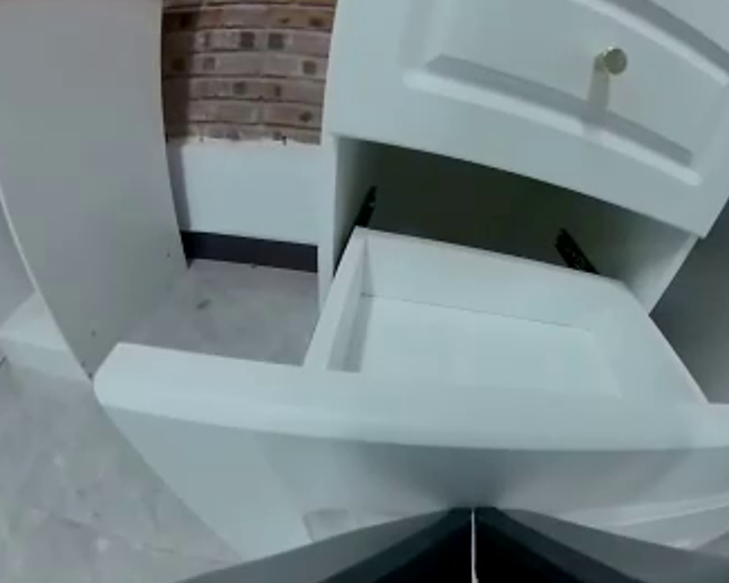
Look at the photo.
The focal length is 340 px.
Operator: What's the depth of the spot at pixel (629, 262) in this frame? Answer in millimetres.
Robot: Approximately 351 mm.
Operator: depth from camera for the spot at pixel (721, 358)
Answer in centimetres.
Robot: About 54 cm.
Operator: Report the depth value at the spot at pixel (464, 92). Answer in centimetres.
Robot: Somewhere near 25 cm.
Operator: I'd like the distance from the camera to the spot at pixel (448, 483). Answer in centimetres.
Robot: The spot at pixel (448, 483) sits about 9 cm away.
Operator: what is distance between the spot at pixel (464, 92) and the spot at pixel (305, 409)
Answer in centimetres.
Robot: 26 cm
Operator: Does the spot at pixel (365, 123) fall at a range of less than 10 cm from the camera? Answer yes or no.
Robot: no
